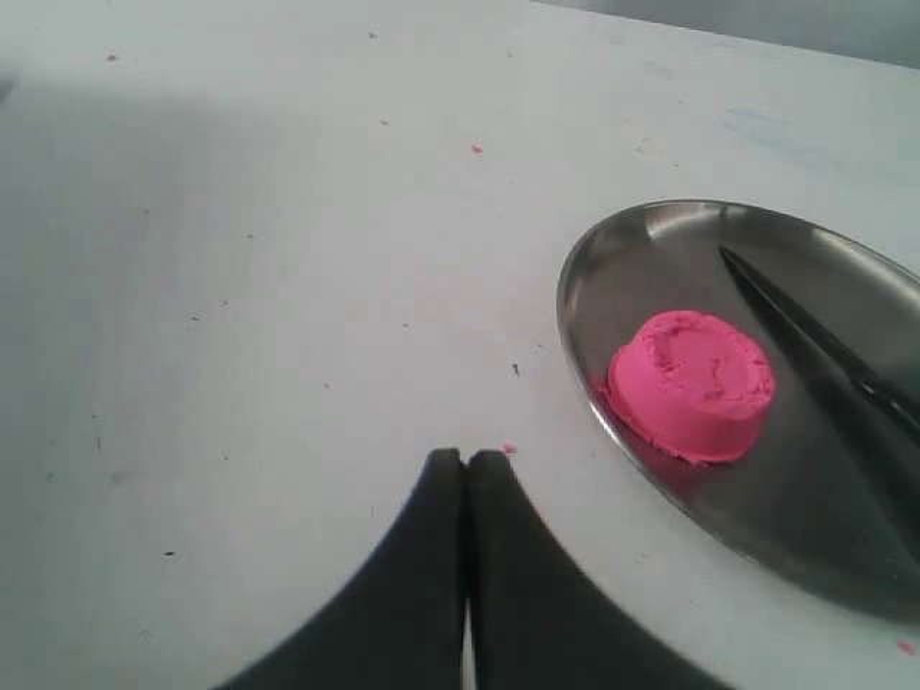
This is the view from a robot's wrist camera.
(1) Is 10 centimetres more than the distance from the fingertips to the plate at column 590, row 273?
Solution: no
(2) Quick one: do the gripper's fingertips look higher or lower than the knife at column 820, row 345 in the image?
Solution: lower
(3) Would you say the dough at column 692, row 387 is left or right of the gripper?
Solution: right
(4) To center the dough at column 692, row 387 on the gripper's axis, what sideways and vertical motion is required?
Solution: right: 0.098 metres, down: 0.063 metres
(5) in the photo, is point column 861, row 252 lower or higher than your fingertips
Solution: higher
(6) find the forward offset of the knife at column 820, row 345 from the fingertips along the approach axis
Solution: 0.254 metres
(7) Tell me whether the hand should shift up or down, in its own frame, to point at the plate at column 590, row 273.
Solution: down
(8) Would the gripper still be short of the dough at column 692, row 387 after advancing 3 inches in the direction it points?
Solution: yes
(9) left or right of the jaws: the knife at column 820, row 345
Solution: right
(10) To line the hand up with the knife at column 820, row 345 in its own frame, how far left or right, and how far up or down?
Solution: right: 0.193 metres, down: 0.079 metres
